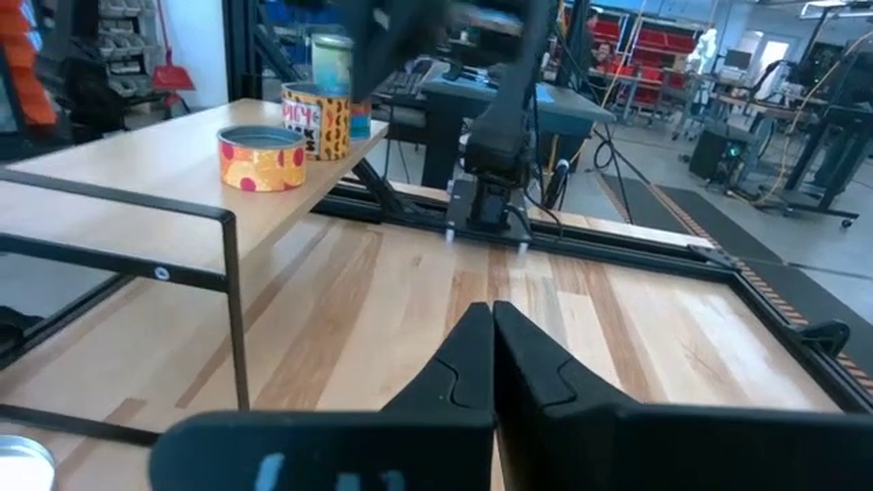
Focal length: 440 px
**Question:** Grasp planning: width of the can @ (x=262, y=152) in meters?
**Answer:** Roughly 0.058 metres.

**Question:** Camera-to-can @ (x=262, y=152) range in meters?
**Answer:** Roughly 0.311 metres.

